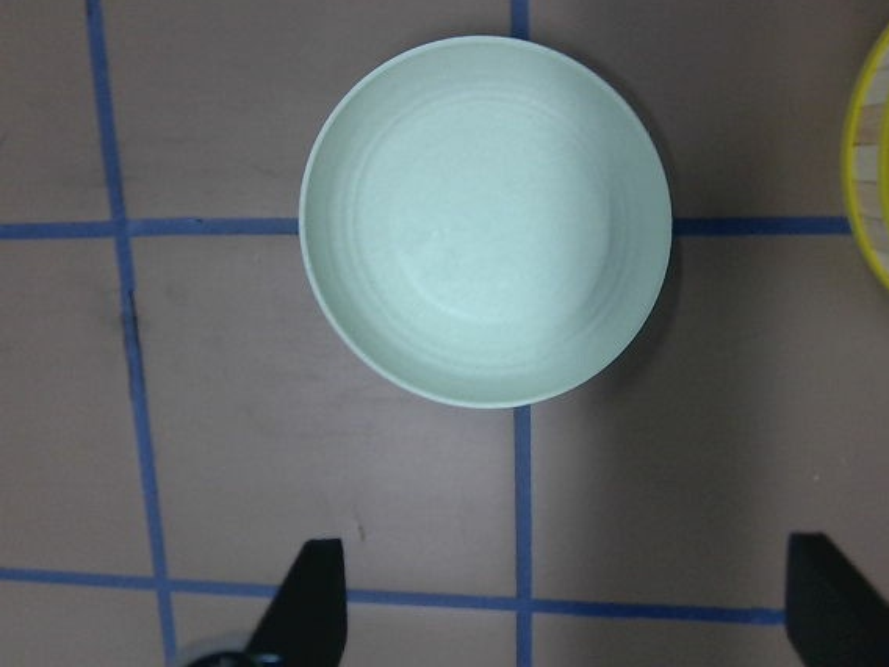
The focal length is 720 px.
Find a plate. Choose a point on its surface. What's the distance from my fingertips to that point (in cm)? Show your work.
Where the fingertips would meet: at (561, 553), depth ~ 16.0 cm
Plate: at (485, 205), depth ~ 40.7 cm
Ahead = object depth - fingertip depth = 40.7 - 16.0 = 24.7 cm
Right of the fingertips ~ -2.4 cm
Down from the fingertips ~ -10.6 cm
Distance = sqrt(ahead**2 + right**2 + down**2) = sqrt(24.7**2 + (-2.4)**2 + (-10.6)**2) = 27.0 cm
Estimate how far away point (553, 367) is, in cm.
41.2
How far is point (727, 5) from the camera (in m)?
0.38
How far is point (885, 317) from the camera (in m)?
0.40
